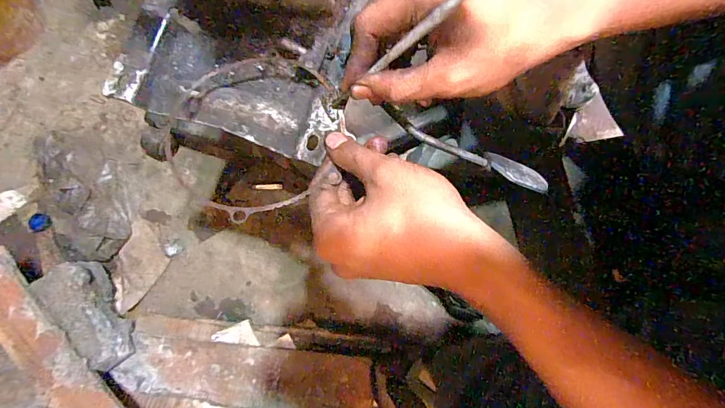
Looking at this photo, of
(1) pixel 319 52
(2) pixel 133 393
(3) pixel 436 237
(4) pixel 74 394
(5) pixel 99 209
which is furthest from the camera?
(5) pixel 99 209

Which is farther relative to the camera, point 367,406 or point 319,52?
point 367,406

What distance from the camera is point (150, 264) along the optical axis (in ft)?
2.15

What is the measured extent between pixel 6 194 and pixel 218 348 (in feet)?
1.58

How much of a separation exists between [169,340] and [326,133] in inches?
19.99

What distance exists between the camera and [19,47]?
73.2cm

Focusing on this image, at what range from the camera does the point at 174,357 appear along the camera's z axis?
0.59m

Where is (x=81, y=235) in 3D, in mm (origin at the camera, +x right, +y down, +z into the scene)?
(-480, 54, 653)

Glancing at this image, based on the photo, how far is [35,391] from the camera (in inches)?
20.13

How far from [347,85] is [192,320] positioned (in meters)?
0.54

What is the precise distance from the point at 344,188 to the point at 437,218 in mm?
82

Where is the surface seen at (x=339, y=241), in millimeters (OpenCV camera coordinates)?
(-13, 22, 221)

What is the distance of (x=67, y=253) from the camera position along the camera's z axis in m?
0.65

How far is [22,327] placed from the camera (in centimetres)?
52.5

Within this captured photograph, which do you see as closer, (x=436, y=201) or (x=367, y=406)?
(x=436, y=201)

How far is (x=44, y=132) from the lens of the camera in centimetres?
70.1

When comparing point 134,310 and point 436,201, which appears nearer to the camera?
point 436,201

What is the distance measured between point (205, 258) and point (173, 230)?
78 mm

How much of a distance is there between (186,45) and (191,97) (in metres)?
0.05

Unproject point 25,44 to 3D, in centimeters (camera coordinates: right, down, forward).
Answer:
(-65.1, -30.7, 73.6)

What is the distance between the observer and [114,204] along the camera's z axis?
2.185 feet

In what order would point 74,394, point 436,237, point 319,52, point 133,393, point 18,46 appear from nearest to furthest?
point 436,237, point 319,52, point 74,394, point 133,393, point 18,46

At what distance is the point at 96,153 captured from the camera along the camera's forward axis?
69.2 cm
